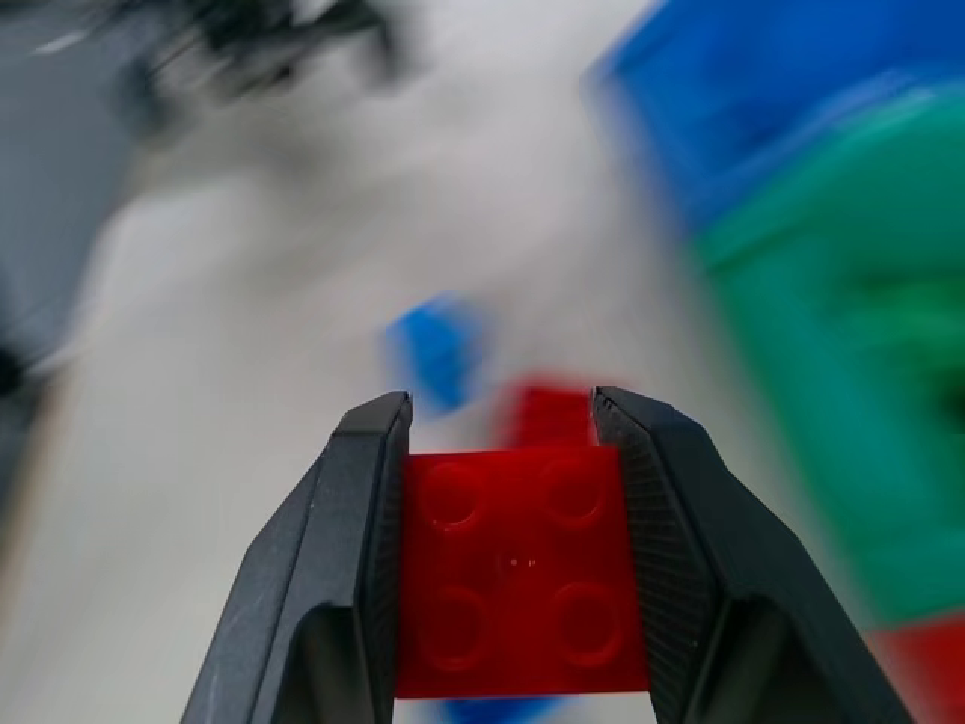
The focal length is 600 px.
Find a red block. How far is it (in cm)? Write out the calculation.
Location: (520, 570)
Edge pixels: (511, 448), (522, 695)
Apparent size = sqrt((522 - 511)^2 + (695 - 448)^2) = 247 px
Real size ≈ 3.1 cm
Depth = focal length * real size / apparent size = 600 * 3.1 / 247 = 7.5 cm
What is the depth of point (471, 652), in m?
0.07
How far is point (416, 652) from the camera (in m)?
0.07
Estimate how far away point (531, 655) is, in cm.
7.4
